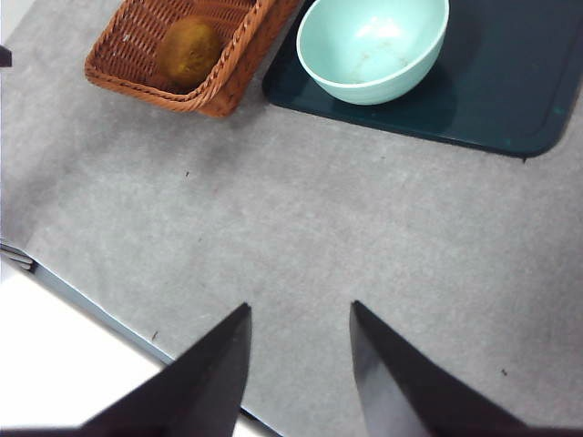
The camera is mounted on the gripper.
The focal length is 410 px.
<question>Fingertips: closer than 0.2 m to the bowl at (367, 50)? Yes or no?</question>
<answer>no</answer>
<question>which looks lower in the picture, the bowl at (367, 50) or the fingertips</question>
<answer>the fingertips</answer>
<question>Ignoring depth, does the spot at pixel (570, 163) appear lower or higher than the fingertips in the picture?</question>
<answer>higher</answer>
